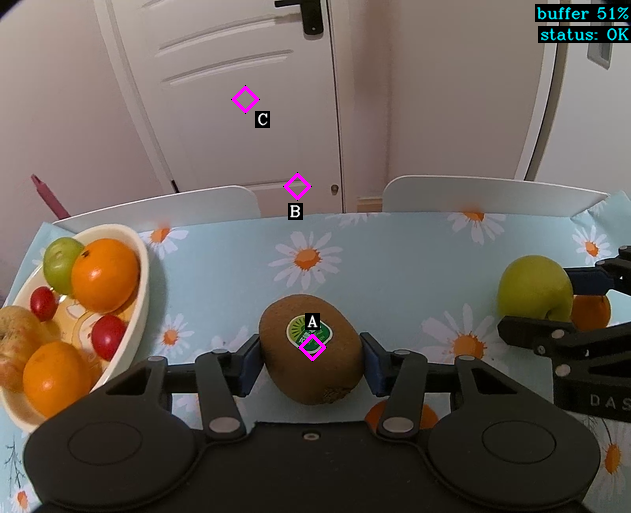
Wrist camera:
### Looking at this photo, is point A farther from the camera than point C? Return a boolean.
false

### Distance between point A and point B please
121.1 cm

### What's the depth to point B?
126.1 cm

